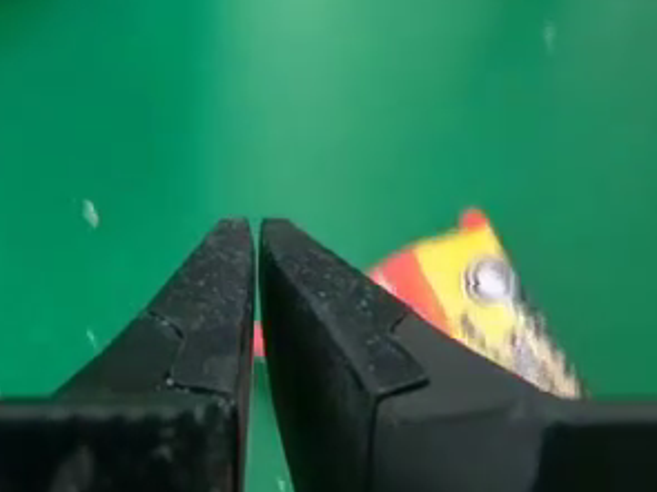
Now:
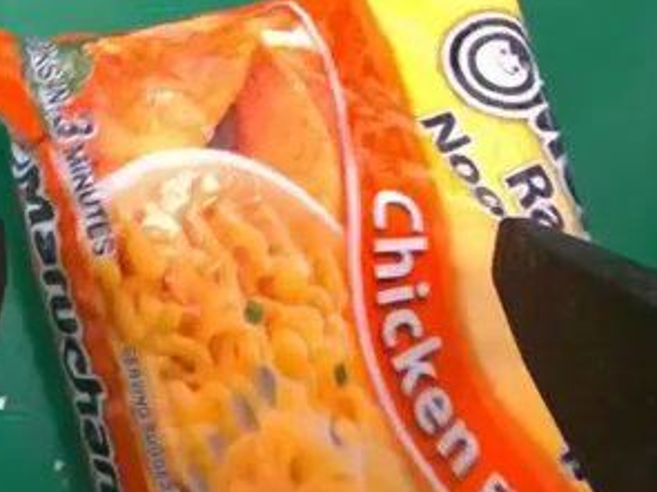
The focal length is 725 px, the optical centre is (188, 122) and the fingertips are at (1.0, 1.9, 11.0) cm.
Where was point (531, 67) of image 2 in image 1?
[509, 281]
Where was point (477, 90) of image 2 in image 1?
[480, 297]
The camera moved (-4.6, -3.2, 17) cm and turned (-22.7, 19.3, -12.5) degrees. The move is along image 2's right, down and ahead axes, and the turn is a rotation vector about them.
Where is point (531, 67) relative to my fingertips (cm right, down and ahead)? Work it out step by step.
Same point in image 1: (509, 281)
Lens distortion: small
Without the rotation = (509, 281) rotated by (22.7, -19.3, 12.5) degrees = (235, 23)
Disparity in x = 235 - 531 = -296 px
Pixels from centre = 235 - 188 = 47 px
Depth = (focal length · move right - pixels from centre · move ahead) / disparity = (725 · (-4.6) - 47 · 17) / (-296) = (-3335 - 799) / (-296) = -4134 / (-296) = 14.0 cm
Right of the camera = (x - centre x) · depth / focal length = (531 - 188) · 14.0 / 725 = 6.6 cm
Down from the camera = (y - centre y) · depth / focal length = (67 - 122) · 14.0 / 725 = -1.1 cm
Offset = (right, down, depth) - fingertips = (6.6, -1.1, 14.0) - (1.0, 1.9, 11.0) = (5.6, -3.0, 3.0) cm
Between the fingers? no
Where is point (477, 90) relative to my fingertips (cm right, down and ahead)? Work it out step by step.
Same point in image 1: (480, 297)
Lens distortion: small
Without the rotation = (480, 297) rotated by (22.7, -19.3, 12.5) degrees = (207, 31)
Disparity in x = 207 - 477 = -270 px
Pixels from centre = 207 - 188 = 19 px
Depth = (focal length · move right - pixels from centre · move ahead) / disparity = (725 · (-4.6) - 19 · 17) / (-270) = (-3335 - 323) / (-270) = -3658 / (-270) = 13.5 cm
Right of the camera = (x - centre x) · depth / focal length = (477 - 188) · 13.5 / 725 = 5.4 cm
Down from the camera = (y - centre y) · depth / focal length = (90 - 122) · 13.5 / 725 = -0.6 cm
Offset = (right, down, depth) - fingertips = (5.4, -0.6, 13.5) - (1.0, 1.9, 11.0) = (4.4, -2.5, 2.5) cm
Between the fingers? no
